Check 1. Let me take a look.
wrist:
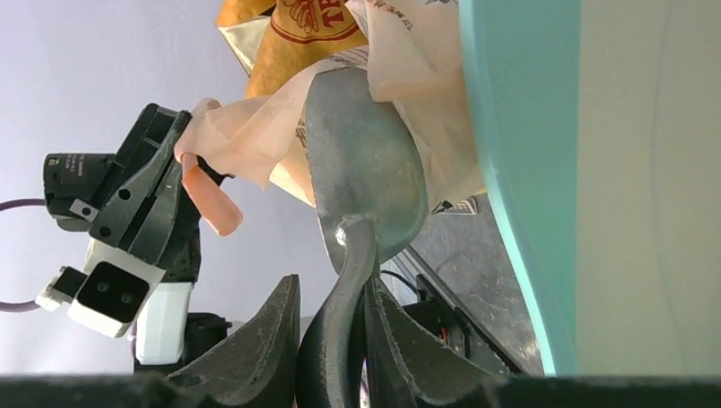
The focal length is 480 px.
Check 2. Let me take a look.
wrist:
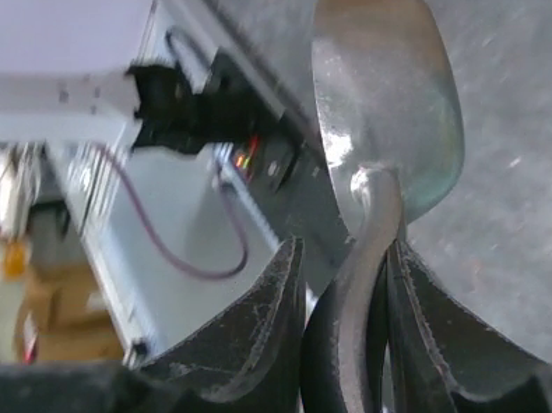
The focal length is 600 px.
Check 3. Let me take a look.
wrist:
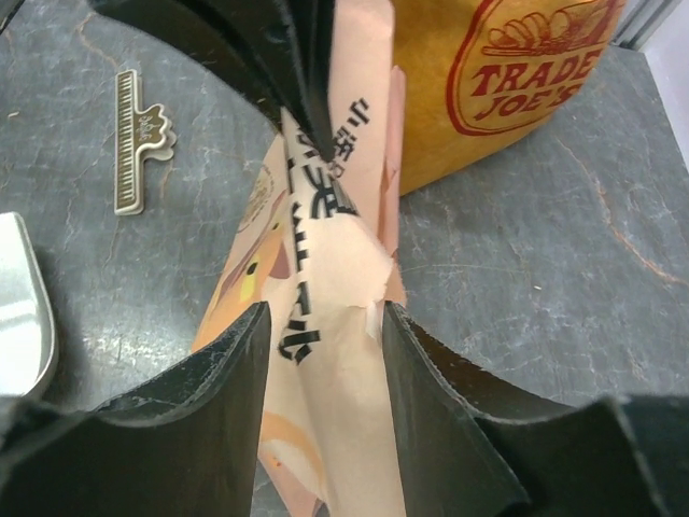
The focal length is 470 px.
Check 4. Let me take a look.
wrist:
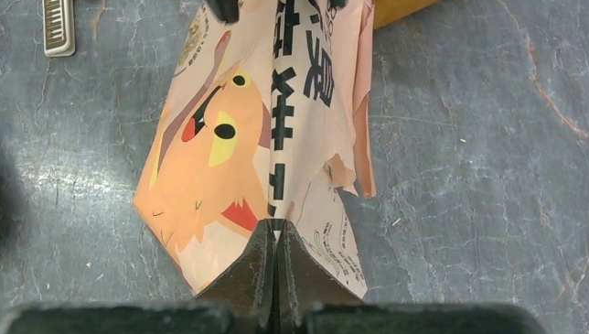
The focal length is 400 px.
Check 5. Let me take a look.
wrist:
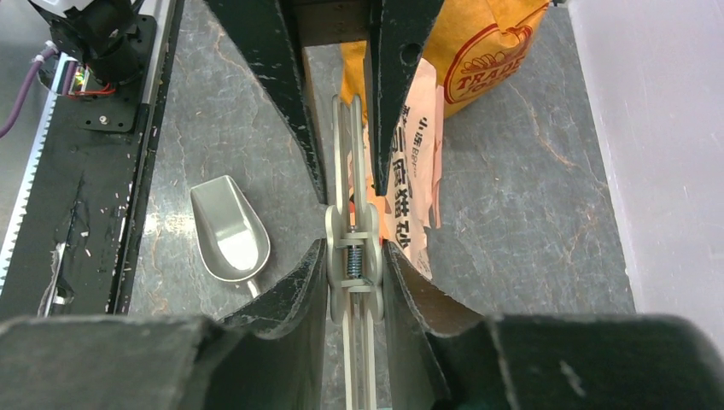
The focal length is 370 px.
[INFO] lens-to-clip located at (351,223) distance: 0.158 m
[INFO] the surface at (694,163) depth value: 0.494 m
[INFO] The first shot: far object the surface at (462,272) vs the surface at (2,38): the surface at (2,38)
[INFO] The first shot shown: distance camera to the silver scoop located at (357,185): 0.170 m
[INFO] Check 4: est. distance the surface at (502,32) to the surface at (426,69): 0.111 m
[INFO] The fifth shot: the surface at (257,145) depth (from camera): 0.532 m
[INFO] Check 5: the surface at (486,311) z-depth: 0.511 m
